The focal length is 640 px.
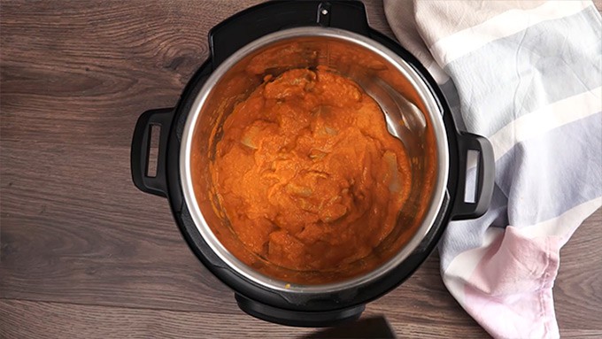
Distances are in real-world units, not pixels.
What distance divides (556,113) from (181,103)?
1.80 ft

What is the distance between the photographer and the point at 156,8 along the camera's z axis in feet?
3.42

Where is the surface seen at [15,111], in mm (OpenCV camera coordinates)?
(-474, -97, 1060)

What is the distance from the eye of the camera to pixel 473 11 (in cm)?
96

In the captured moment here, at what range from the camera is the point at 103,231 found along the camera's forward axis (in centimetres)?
103

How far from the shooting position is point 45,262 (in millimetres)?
1043

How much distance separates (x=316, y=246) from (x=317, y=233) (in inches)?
0.8

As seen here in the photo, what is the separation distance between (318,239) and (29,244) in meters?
0.49

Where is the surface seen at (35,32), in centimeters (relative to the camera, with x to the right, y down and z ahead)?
(-44, -23, 105)

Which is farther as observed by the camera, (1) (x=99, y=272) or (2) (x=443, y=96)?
(1) (x=99, y=272)

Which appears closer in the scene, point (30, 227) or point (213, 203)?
point (213, 203)

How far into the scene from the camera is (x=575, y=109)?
37.4 inches

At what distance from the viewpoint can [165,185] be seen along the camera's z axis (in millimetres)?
834

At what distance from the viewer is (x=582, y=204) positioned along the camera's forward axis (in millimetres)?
954

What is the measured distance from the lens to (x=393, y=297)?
3.28 ft

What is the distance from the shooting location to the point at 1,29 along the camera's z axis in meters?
1.06

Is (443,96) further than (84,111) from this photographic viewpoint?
No

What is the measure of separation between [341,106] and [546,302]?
0.43 m

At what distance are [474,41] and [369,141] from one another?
8.8 inches

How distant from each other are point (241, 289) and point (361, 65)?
0.34 m

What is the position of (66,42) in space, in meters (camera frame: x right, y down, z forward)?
(-0.39, -0.21, 1.05)
